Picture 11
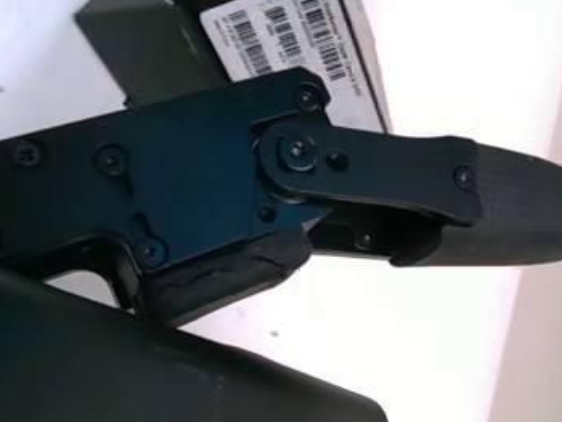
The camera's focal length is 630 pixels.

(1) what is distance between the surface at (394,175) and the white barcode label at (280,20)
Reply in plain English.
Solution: Taking depth into account, the surface at (394,175) and the white barcode label at (280,20) are 9.3cm apart.
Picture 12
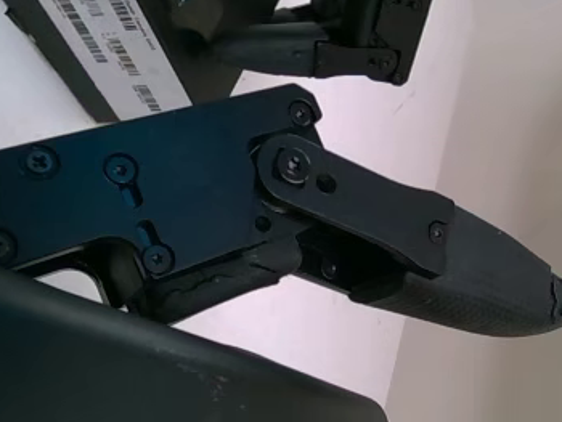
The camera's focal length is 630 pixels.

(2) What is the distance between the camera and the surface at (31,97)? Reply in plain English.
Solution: The surface at (31,97) appears at a camera distance of 24.8cm.
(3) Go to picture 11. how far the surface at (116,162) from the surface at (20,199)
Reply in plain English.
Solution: The distance of the surface at (116,162) from the surface at (20,199) is about 1.2cm.
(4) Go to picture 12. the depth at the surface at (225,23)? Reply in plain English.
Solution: The z-distance from the camera to the surface at (225,23) is 26.3cm.
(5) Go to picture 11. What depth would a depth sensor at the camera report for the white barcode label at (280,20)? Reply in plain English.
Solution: From where the picture was taken, the white barcode label at (280,20) is about 17.4cm away.
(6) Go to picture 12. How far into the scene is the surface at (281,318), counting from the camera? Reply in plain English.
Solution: The scene depth at the surface at (281,318) is 45.1cm.
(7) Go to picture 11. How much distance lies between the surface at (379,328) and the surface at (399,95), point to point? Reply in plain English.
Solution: A straight line from the surface at (379,328) to the surface at (399,95) would be 14.7cm long.
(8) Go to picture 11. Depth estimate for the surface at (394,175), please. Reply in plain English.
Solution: Along the camera's viewing axis, the surface at (394,175) is 9.5cm out.
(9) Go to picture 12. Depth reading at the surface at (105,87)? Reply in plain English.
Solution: The surface at (105,87) sits 25.4cm from the camera.
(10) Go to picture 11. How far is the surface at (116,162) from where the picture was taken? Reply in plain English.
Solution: The z-distance from the camera to the surface at (116,162) is 8.3cm.
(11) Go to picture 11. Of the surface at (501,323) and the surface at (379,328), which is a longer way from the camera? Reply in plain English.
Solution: Comparing the surface at (501,323) with the surface at (379,328), the object at greater depth is the surface at (501,323).
